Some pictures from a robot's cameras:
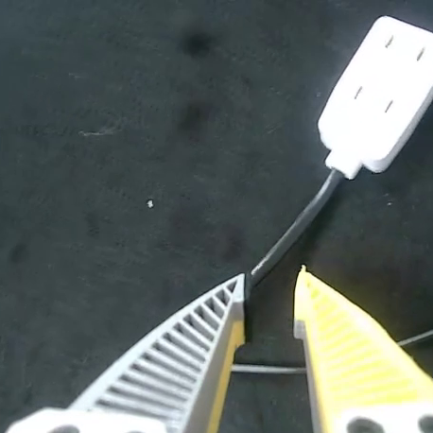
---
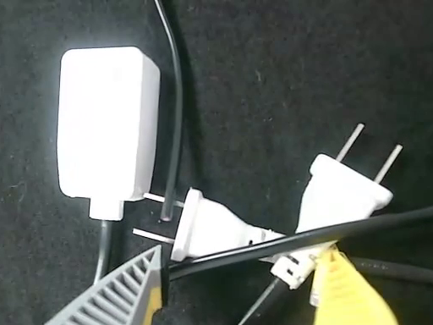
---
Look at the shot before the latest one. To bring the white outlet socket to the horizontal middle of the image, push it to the left.
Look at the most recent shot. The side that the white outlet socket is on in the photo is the left.
